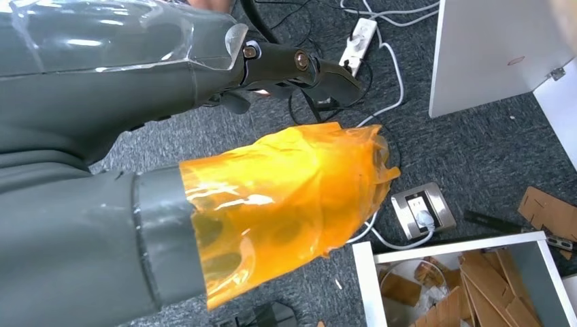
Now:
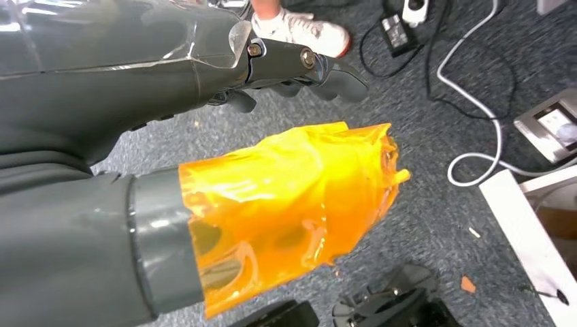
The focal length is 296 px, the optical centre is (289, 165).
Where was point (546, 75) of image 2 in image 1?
[421, 167]
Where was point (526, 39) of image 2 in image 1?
[415, 132]
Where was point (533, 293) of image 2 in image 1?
out of view
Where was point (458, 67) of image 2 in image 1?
hidden
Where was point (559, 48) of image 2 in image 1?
[435, 148]
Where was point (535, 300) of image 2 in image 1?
out of view
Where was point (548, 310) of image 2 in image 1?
out of view
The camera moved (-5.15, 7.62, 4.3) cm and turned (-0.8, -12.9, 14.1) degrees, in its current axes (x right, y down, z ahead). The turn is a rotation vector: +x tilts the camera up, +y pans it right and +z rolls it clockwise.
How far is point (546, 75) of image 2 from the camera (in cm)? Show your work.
In image 1: (421, 167)
Lens distortion: small
Corrected for the turn = (421, 167) rotated by (0.8, 12.9, -14.1) degrees = (506, 117)
Disparity in y = 117 − 75 = 42 px
Pixels from centre = 117 − 165 = -48 px
Depth = (focal length × move down − pixels from centre × move ahead) / disparity = (296 × 7.62 − (-48) × 4.3) / 42 = (2255.52 − (-206.4)) / 42 = 2461.92 / 42 = 58.6 cm
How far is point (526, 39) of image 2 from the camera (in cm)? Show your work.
In image 1: (415, 132)
Lens distortion: small
Corrected for the turn = (415, 132) rotated by (0.8, 12.9, -14.1) degrees = (489, 81)
Disparity in y = 81 − 39 = 42 px
Pixels from centre = 81 − 165 = -84 px
Depth = (focal length × move down − pixels from centre × move ahead) / disparity = (296 × 7.62 − (-84) × 4.3) / 42 = (2255.52 − (-361.2)) / 42 = 2616.72 / 42 = 62.3 cm
